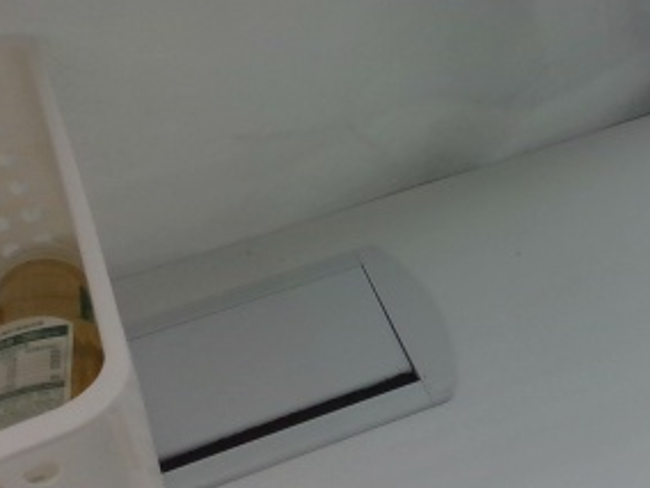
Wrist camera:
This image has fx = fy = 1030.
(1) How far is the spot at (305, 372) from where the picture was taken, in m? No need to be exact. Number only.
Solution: 0.50
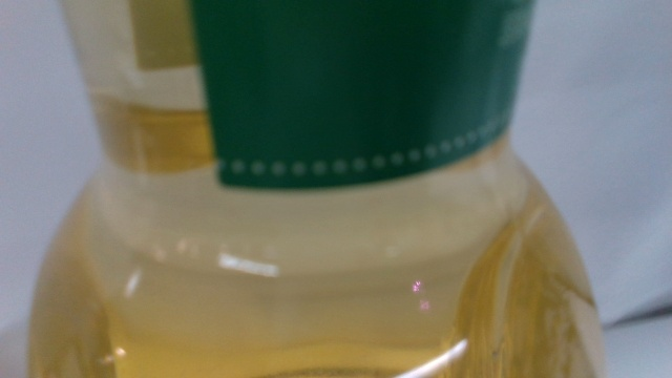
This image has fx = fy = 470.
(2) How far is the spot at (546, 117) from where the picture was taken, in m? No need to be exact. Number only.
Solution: 0.25
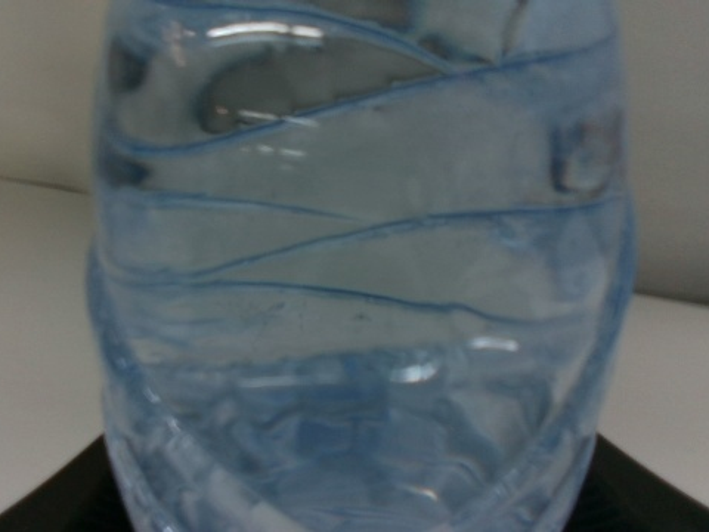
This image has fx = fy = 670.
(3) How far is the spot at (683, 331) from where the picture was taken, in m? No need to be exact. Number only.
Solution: 0.32
